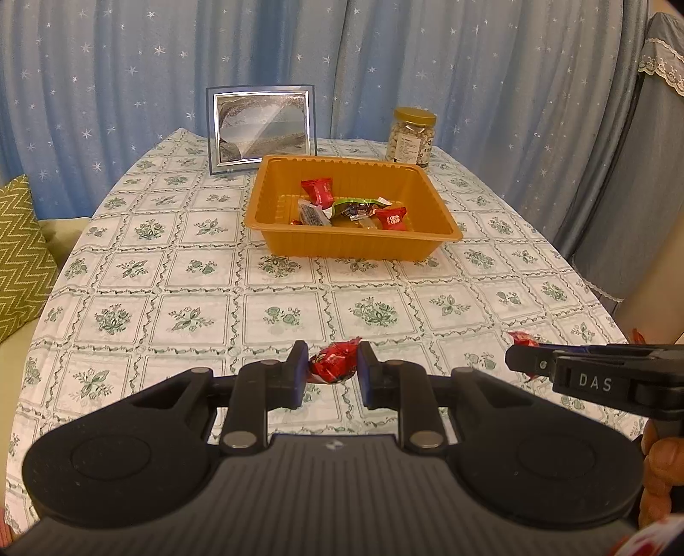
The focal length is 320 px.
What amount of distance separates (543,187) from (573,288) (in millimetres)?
980

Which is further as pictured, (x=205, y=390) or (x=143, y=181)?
(x=143, y=181)

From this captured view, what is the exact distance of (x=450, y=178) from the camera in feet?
2.22

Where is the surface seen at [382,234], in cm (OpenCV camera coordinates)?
(5.7, -4.2, 36.6)

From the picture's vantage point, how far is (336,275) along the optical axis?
15.52 inches

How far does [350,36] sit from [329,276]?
66.3 centimetres

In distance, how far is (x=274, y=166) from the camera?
1.621ft

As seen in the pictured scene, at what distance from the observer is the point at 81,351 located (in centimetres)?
25.3

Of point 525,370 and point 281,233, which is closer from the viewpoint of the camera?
point 525,370

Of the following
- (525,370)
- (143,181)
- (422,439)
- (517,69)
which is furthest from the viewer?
(517,69)

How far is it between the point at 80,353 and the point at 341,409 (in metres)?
0.28

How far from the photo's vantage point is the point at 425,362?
12.01 inches

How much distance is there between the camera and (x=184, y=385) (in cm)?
8.5

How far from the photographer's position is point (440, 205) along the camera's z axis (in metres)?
0.43

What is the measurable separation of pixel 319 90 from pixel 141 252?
609mm

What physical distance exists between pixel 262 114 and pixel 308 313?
0.42 metres

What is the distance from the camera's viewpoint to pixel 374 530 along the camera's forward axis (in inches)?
1.47

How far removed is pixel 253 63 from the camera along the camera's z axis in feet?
2.31

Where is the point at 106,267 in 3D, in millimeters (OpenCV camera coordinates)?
(-309, -5, 354)

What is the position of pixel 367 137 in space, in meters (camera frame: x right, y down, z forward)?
(0.101, -0.397, 0.892)

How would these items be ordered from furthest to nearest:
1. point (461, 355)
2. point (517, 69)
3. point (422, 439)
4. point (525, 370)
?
1. point (517, 69)
2. point (461, 355)
3. point (525, 370)
4. point (422, 439)

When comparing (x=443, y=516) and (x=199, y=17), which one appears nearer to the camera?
(x=443, y=516)

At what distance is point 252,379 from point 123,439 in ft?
0.14
